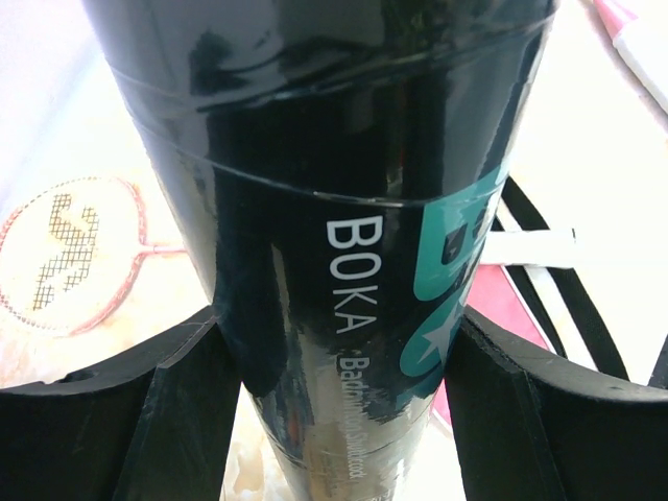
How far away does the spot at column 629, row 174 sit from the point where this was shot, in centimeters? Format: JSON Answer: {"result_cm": 32.2}
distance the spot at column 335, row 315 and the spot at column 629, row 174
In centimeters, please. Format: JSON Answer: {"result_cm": 34.6}
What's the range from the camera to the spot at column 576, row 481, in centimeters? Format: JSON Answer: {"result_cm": 6.4}
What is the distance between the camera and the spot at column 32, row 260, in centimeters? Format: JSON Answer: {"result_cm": 50.3}
